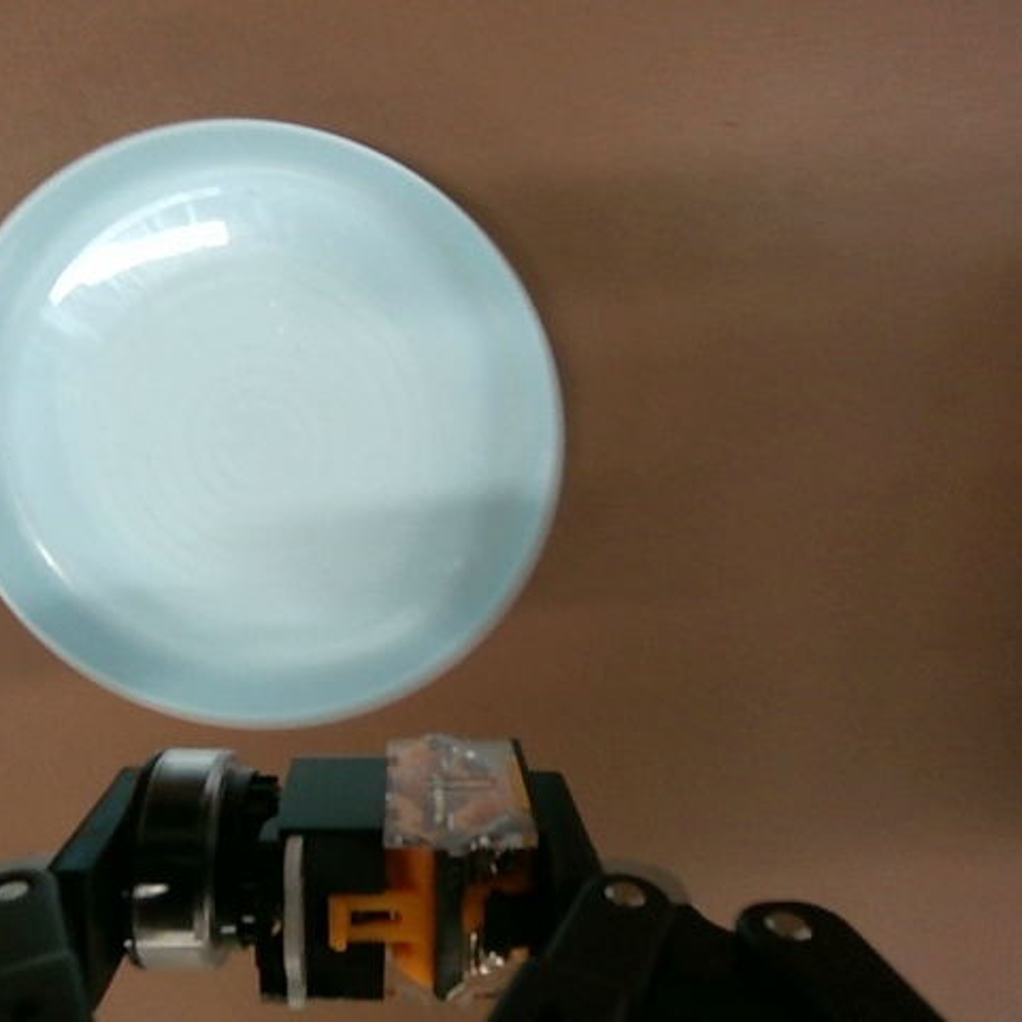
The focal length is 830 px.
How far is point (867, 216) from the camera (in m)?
0.252
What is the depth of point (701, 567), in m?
0.288
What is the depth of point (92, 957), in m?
0.121
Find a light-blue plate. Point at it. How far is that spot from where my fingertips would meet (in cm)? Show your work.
Where the fingertips would meet: at (340, 832), depth ≈ 16.4 cm
Light-blue plate: at (250, 394), depth ≈ 25.5 cm
Ahead = object depth − fingertip depth = 25.5 − 16.4 = 9.1 cm
Right of the fingertips ≈ -3.3 cm
Down from the fingertips ≈ -10.1 cm
Distance = √(ahead² + right² + down²) = √(9.1² + (-3.3)² + (-10.1)²) = 14.0 cm
